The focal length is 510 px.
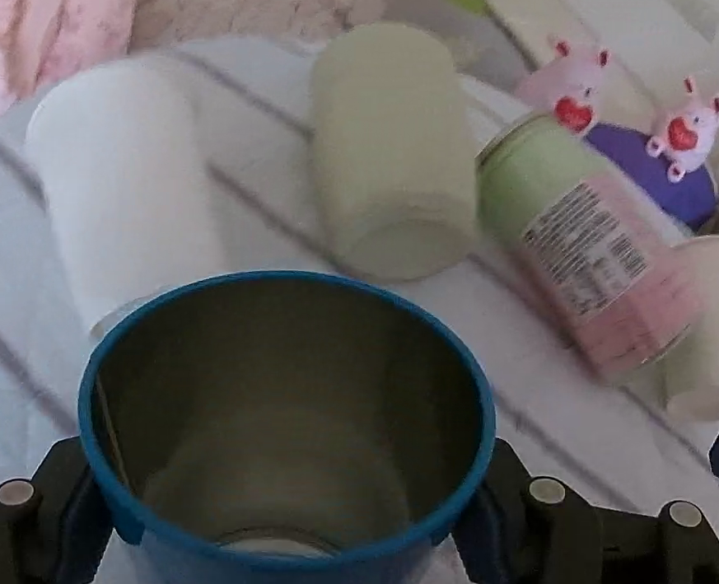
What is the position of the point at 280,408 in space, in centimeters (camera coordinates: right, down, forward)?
(-1.8, 2.7, 11.3)

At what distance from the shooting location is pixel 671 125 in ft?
2.277

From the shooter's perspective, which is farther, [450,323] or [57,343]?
[450,323]

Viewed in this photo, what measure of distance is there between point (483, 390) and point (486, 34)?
1.160 meters

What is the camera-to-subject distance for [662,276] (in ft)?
0.668

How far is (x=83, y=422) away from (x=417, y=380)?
0.064 meters

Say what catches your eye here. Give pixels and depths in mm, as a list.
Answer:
- blue cup (285,460): 120 mm

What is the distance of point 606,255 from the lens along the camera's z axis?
21.1cm

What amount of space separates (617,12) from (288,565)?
5.332 feet

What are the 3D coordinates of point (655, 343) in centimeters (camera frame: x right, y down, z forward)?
(13.3, 2.5, 19.8)

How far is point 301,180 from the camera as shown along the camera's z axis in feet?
0.807

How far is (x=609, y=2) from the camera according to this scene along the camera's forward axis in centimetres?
121.8

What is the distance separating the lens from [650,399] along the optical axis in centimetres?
24.8

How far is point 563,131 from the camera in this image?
241mm

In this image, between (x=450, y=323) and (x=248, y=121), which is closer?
(x=450, y=323)

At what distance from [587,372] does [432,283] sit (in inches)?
3.80

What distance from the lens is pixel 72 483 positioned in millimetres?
74

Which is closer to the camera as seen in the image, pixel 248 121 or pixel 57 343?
pixel 57 343
